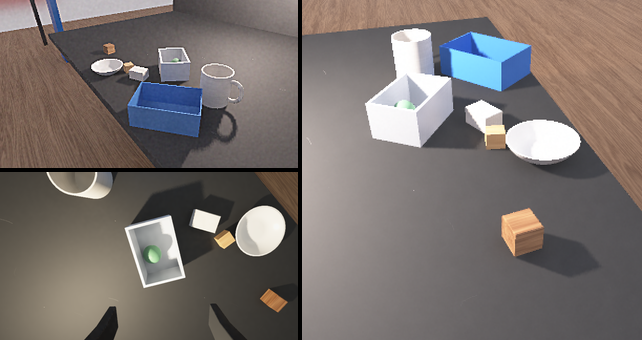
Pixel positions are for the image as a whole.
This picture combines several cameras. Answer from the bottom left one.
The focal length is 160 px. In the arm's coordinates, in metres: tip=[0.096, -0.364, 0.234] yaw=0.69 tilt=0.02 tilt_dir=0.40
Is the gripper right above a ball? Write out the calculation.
Ball: at (152, 254)
Spot straight below the gripper: (159, 252)
Gap right in the picture ≈ -0.018 m
Gap up in the picture ≈ -0.001 m
Picture right, in the arm's axes = (cos(yaw), sin(yaw)) = (cos(0.69), sin(0.69)) = (0.771, 0.637)
Picture up, in the arm's axes = (-sin(yaw), cos(yaw)) = (-0.637, 0.771)
Move = gap right × picture right + gap up × picture up = -0.018 × (0.771, 0.637) + (-0.001) × (-0.637, 0.771) = (-0.013, -0.012) m
New position = tip + move = (0.096, -0.364) + (-0.013, -0.012) = (0.083, -0.376) m
Length of the move = √((-0.013)² + (-0.012)²) = 0.018 m
Lined up (within 0.02 m)? 0.018 < 0.02, so yes
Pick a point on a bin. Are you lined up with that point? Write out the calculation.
Bin: at (166, 246)
Spot straight below the gripper: (159, 252)
Gap right in the picture ≈ 0.016 m
Gap up in the picture ≈ 0.006 m
Picture right, in the arm's axes = (cos(yaw), sin(yaw)) = (cos(0.69), sin(0.69)) = (0.771, 0.637)
Picture up, in the arm's axes = (-sin(yaw), cos(yaw)) = (-0.637, 0.771)
Move = gap right × picture right + gap up × picture up = 0.016 × (0.771, 0.637) + 0.006 × (-0.637, 0.771) = (0.009, 0.015) m
New position = tip + move = (0.096, -0.364) + (0.009, 0.015) = (0.105, -0.349) m
Length of the move = √(0.009² + 0.015²) = 0.017 m
Lined up (within 0.02 m)? 0.017 < 0.02, so yes
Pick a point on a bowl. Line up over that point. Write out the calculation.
Bowl: at (260, 231)
Spot straight below the gripper: (159, 252)
Gap right in the picture ≈ 0.243 m
Gap up in the picture ≈ 0.037 m
Picture right, in the arm's axes = (cos(yaw), sin(yaw)) = (cos(0.69), sin(0.69)) = (0.771, 0.637)
Picture up, in the arm's axes = (-sin(yaw), cos(yaw)) = (-0.637, 0.771)
Move = gap right × picture right + gap up × picture up = 0.243 × (0.771, 0.637) + 0.037 × (-0.637, 0.771) = (0.164, 0.183) m
New position = tip + move = (0.096, -0.364) + (0.164, 0.183) = (0.260, -0.181) m
Length of the move = √(0.164² + 0.183²) = 0.246 m
Lined up before the move (within 0.02 m)? 0.246 ≥ 0.02, so no
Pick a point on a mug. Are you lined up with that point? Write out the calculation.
Mug: at (80, 177)
Spot straight below the gripper: (159, 252)
Gap right in the picture ≈ -0.164 m
Gap up in the picture ≈ 0.161 m
Picture right, in the arm's axes = (cos(yaw), sin(yaw)) = (cos(0.69), sin(0.69)) = (0.771, 0.637)
Picture up, in the arm's axes = (-sin(yaw), cos(yaw)) = (-0.637, 0.771)
Move = gap right × picture right + gap up × picture up = -0.164 × (0.771, 0.637) + 0.161 × (-0.637, 0.771) = (-0.229, 0.020) m
New position = tip + move = (0.096, -0.364) + (-0.229, 0.020) = (-0.133, -0.344) m
Length of the move = √((-0.229)² + 0.020²) = 0.230 m
Lined up (within 0.02 m)? 0.230 ≥ 0.02, so no
